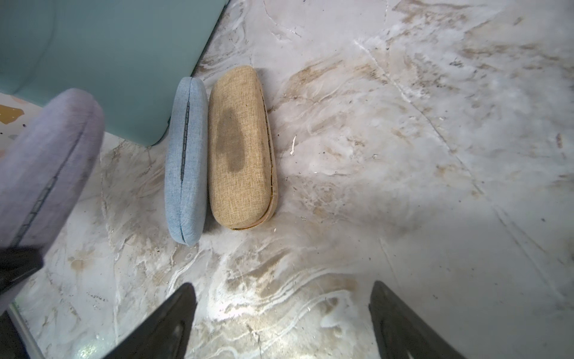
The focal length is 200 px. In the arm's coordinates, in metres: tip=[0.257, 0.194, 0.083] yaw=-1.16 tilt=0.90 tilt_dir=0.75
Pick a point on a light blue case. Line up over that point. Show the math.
Light blue case: at (186, 159)
Spot straight below the gripper: (318, 281)
Error right in the image: about -0.098 m
Error up in the image: about 0.090 m
Image right, in the arm's axes = (cos(yaw), sin(yaw)) = (cos(-1.16), sin(-1.16)) = (0.399, -0.917)
Image up, in the arm's axes = (-sin(yaw), cos(yaw)) = (0.917, 0.399)
Move = error right * image right + error up * image up = -0.098 * (0.399, -0.917) + 0.090 * (0.917, 0.399) = (0.043, 0.126) m
Target = tip + move = (0.257, 0.194) + (0.043, 0.126) = (0.300, 0.320) m
Length of the move = sqrt(0.043^2 + 0.126^2) = 0.133 m
Lined up before the move (within 0.02 m)? 0.133 >= 0.02, so no
